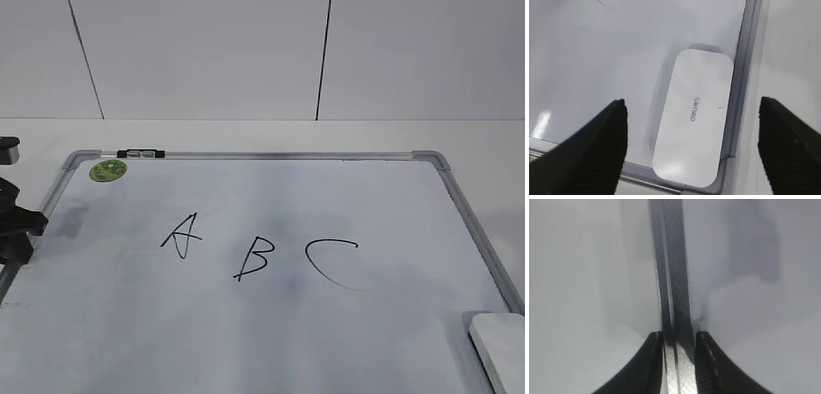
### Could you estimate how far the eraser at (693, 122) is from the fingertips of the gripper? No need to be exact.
about 142 millimeters

